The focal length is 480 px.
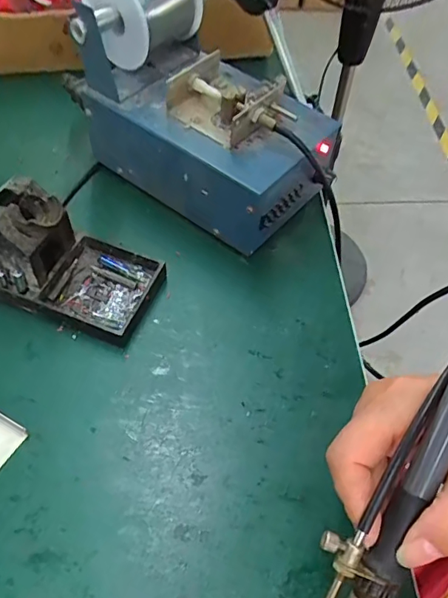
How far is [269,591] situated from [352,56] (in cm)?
122.9

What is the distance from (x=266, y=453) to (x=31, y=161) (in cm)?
36.1

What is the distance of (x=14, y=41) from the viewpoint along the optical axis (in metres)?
0.535

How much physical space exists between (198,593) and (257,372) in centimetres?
15.1

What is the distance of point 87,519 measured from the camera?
275 mm

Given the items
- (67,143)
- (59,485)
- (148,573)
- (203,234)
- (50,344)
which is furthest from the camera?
(67,143)

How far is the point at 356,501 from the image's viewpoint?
0.200m

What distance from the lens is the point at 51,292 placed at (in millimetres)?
367

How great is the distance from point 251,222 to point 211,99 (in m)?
0.113

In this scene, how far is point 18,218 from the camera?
0.326 meters

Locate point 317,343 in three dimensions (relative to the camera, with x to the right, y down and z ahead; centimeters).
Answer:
(7.1, 3.5, 36.6)

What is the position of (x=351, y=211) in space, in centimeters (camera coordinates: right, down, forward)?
(44.3, -29.7, 174.4)

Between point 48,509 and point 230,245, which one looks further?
point 230,245

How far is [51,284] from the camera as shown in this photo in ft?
1.206

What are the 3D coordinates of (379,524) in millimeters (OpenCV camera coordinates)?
(69, 100, 202)

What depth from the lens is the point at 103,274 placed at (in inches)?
15.06

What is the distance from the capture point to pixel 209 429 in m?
0.315

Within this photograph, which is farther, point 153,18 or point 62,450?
point 153,18

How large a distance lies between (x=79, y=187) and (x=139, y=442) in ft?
0.874

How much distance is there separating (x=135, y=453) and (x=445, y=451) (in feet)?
0.614

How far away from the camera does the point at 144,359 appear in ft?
1.136

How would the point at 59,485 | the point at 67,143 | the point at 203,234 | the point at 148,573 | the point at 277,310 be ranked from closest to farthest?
1. the point at 148,573
2. the point at 59,485
3. the point at 277,310
4. the point at 203,234
5. the point at 67,143

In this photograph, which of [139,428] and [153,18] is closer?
[139,428]
